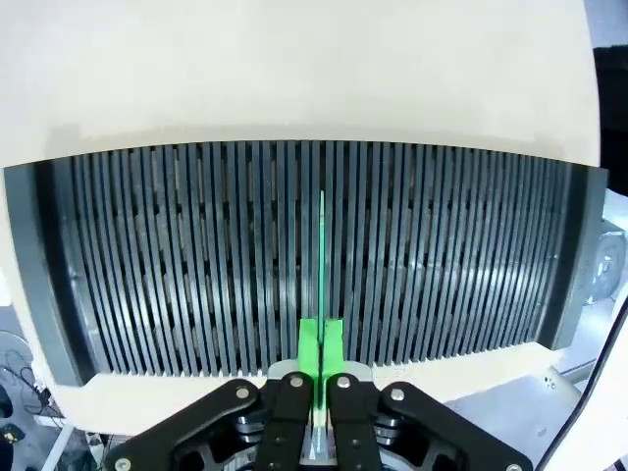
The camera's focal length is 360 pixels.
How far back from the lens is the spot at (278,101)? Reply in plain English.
Seen from the camera, the spot at (278,101) lies at a depth of 9.0 in.
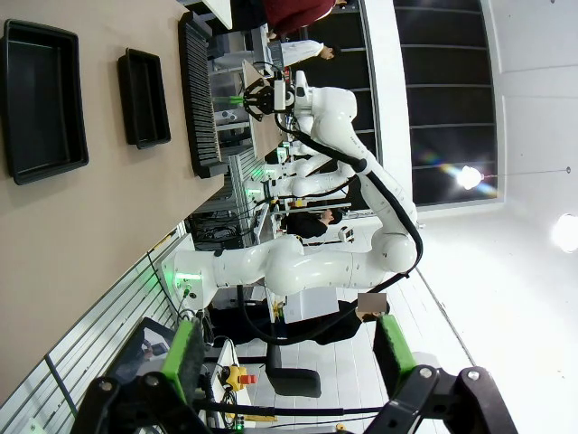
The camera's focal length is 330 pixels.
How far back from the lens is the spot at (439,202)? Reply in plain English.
Seen from the camera, the spot at (439,202) lies at a depth of 203.2 in.
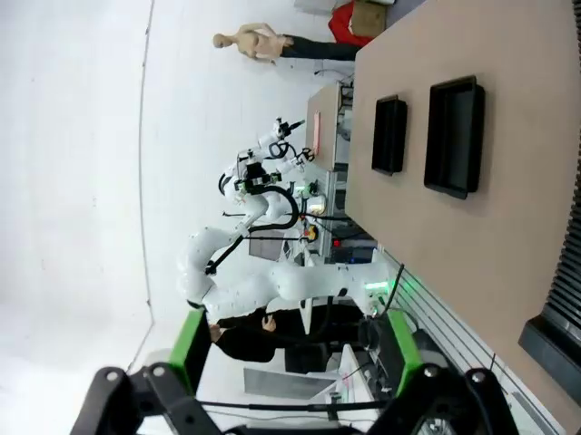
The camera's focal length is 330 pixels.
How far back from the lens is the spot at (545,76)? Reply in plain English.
Seen from the camera, the spot at (545,76) lies at a depth of 10.9 in.
